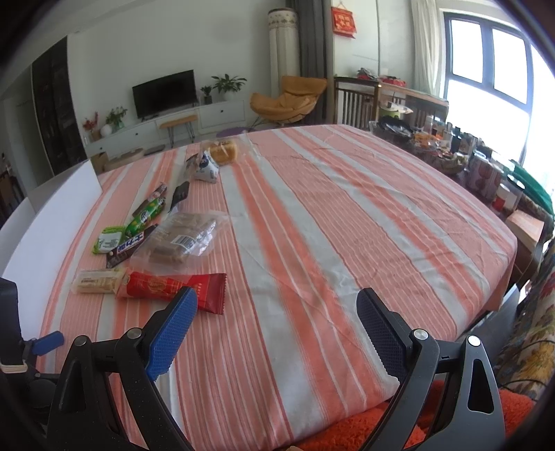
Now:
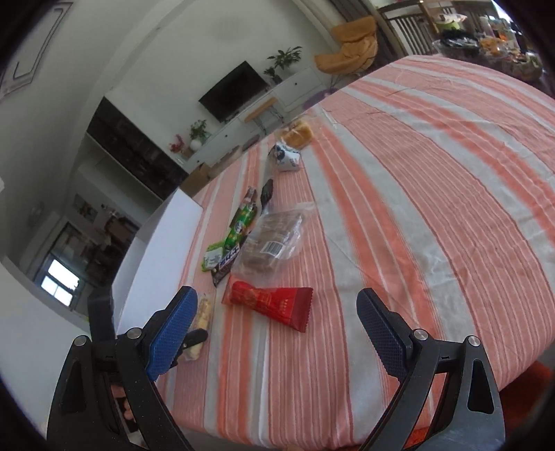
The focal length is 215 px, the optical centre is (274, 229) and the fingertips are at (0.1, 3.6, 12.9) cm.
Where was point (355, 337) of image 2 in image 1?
[273, 337]
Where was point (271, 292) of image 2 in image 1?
[181, 278]
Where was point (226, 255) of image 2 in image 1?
[126, 241]
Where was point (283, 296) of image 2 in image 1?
[196, 281]
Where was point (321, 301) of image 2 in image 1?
[232, 301]
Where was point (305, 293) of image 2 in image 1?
[220, 279]
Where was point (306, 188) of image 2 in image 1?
[220, 200]
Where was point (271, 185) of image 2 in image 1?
[187, 187]
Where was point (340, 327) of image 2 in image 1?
[256, 327]
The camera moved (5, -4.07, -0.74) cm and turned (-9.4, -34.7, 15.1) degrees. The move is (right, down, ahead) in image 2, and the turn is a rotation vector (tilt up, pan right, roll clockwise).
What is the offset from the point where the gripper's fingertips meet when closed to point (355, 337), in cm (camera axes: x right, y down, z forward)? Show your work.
Same point in image 1: (273, 337)
Lens distortion: too large to triangulate
Depth by eye ≈ 15.3 cm
Right of the camera ≈ 6.7 cm
Down from the camera ≈ 9.0 cm
Offset = (right, down, depth) - fingertips = (6.7, 9.0, 15.3) - (0.1, 3.6, 12.9) = (6.6, 5.4, 2.4) cm
Would the fingertips close on that exact spot? no
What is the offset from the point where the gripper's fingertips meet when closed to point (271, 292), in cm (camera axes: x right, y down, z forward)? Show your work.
Same point in image 1: (181, 278)
Lens distortion: too large to triangulate
Depth by eye ≈ 21.9 cm
Right of the camera ≈ -0.4 cm
Down from the camera ≈ 6.6 cm
Offset = (right, down, depth) - fingertips = (-0.4, 6.6, 21.9) - (0.1, 3.6, 12.9) = (-0.5, 3.0, 9.0) cm
Would the fingertips close on that exact spot? no
